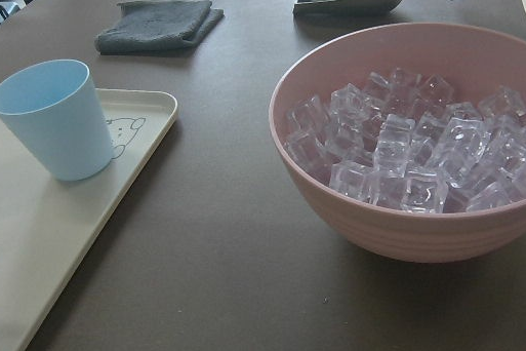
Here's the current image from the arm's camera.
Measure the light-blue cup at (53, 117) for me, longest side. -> 10.2 cm
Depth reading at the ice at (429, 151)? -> 30.9 cm
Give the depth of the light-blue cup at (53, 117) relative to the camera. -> 36.4 cm
